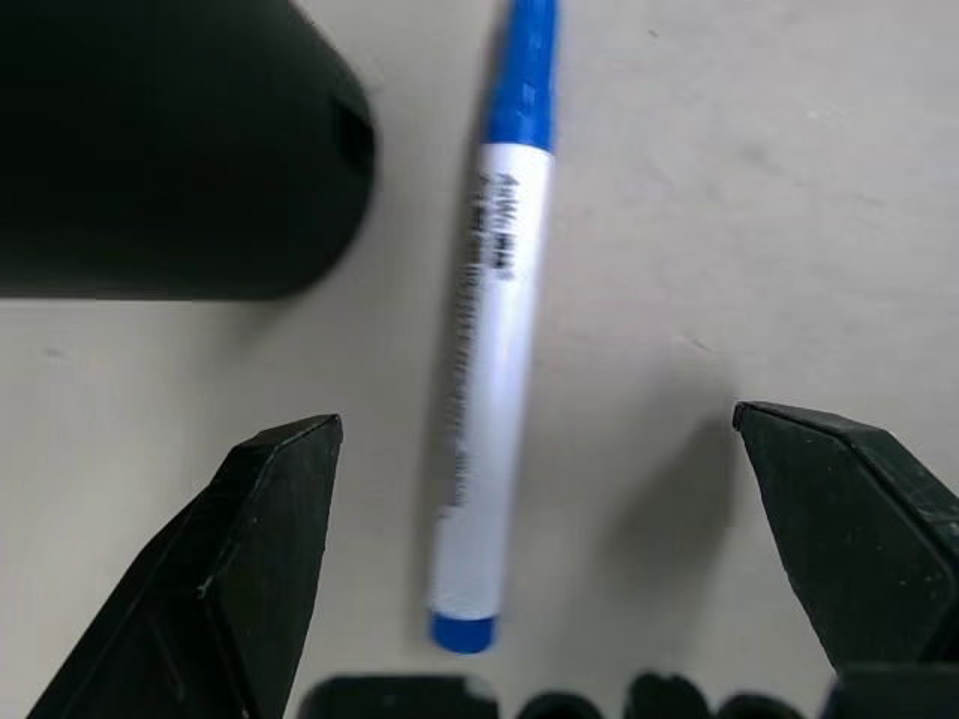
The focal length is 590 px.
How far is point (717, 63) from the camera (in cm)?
11.0
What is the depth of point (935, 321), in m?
0.103
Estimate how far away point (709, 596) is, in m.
0.111
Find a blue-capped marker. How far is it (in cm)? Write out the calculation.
Position in the image: (501, 270)
Opposite edges: (456, 320), (531, 329)
Apparent size = sqrt((531 - 456)**2 + (329 - 320)**2) = 76 px
Real size ~ 1.5 cm
Depth = focal length * real size / apparent size = 590 * 1.5 / 76 = 11.6 cm
